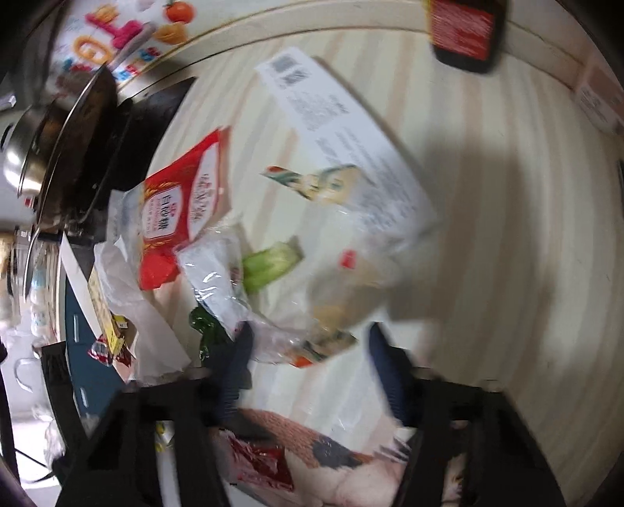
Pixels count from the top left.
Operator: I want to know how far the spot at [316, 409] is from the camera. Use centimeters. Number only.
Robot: 15.1
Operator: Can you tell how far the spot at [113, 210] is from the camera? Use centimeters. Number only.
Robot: 24.3
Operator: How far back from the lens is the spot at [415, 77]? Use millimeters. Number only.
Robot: 145
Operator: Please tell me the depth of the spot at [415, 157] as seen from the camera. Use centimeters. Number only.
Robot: 14.4
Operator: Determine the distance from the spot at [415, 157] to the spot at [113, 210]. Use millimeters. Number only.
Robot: 358
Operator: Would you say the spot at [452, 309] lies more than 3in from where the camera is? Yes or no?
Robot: Yes.
